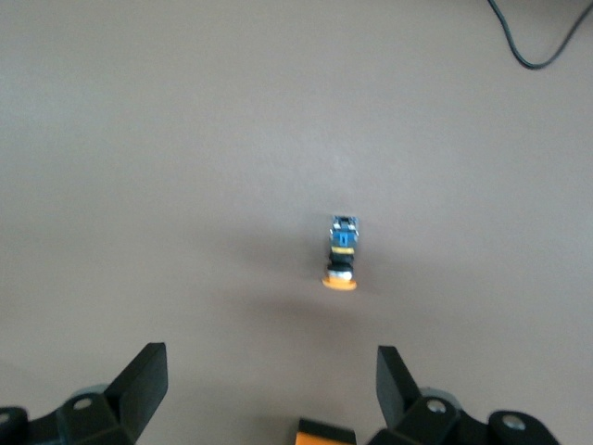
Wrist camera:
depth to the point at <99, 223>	44.6 cm
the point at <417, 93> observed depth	40.6 cm
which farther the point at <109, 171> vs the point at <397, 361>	The point at <109, 171>
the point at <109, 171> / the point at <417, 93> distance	38.0 cm
